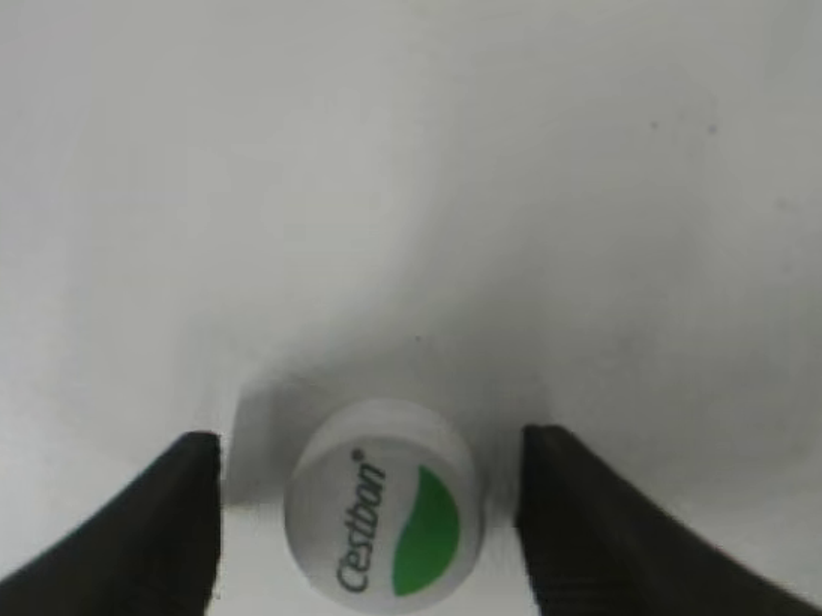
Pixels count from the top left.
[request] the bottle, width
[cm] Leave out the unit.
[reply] 3.0
